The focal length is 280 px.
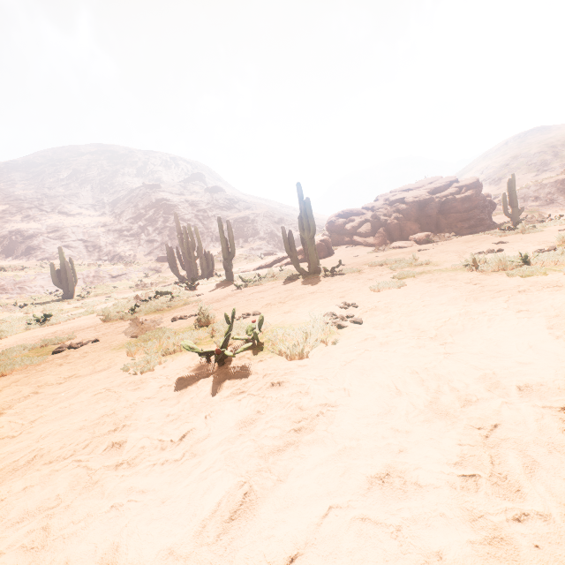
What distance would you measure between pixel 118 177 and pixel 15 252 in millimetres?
37186

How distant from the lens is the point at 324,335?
3.96 m

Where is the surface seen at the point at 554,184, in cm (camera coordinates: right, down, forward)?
(2591, -936, 2688)

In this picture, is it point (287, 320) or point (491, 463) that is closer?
point (491, 463)

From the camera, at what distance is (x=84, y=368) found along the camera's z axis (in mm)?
4430

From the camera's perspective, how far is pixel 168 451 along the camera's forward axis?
6.78 ft

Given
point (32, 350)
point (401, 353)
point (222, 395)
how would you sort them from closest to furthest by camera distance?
point (222, 395)
point (401, 353)
point (32, 350)

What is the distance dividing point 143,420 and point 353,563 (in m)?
2.10

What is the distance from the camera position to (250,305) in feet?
24.9

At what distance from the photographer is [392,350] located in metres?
3.10

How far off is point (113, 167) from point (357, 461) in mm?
96695

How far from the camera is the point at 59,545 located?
148 centimetres

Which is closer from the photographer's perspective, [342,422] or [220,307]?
[342,422]

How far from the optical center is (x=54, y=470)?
207 centimetres

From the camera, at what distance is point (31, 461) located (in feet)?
7.47

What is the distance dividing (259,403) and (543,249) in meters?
9.19

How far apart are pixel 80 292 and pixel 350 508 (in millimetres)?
31177

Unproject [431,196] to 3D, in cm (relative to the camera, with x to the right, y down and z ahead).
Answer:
(1024, -592, 1944)

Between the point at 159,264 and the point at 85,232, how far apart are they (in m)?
27.6

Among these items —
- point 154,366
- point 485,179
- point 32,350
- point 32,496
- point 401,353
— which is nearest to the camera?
point 32,496

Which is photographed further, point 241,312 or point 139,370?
point 241,312

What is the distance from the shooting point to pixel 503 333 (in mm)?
3006

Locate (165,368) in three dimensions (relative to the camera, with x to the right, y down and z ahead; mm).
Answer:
(-1589, 1169, 3838)
